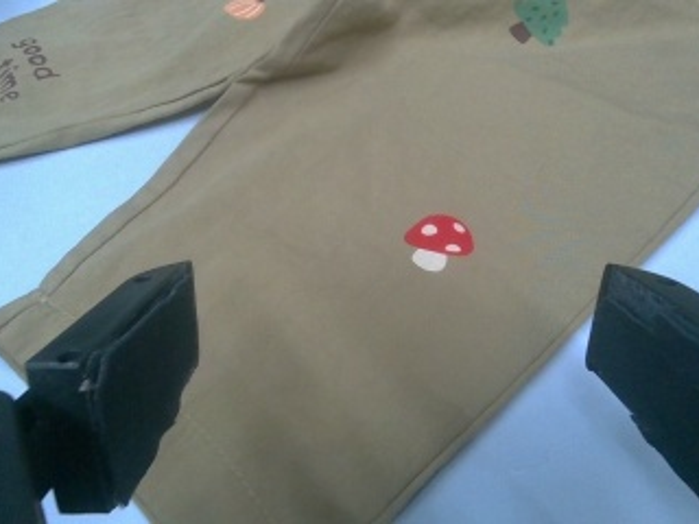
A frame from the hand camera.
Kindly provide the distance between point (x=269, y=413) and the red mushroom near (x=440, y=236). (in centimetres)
They're about 8.3 cm apart.
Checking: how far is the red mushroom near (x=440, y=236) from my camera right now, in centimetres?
Depth: 17.0 cm.
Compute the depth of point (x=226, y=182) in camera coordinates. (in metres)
Depth: 0.194 m.
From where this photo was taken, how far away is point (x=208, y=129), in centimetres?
Roughly 21.6 cm from the viewpoint.
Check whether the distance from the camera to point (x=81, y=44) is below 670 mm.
Yep.
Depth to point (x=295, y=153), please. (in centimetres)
Point (x=295, y=153) sits about 20.3 cm away.
